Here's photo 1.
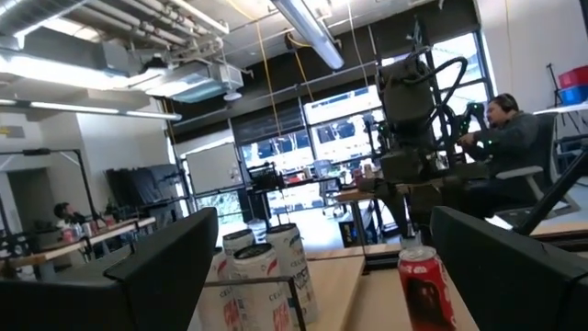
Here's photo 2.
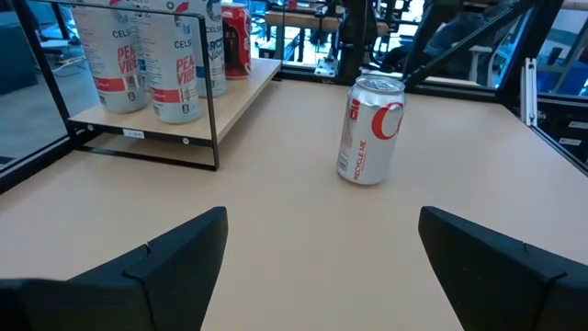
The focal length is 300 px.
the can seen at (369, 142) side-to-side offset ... 3.0 inches to the right
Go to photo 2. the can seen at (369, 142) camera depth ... 13.9 inches
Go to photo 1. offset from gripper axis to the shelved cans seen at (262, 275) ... 2.1 inches to the left, 7.8 inches down
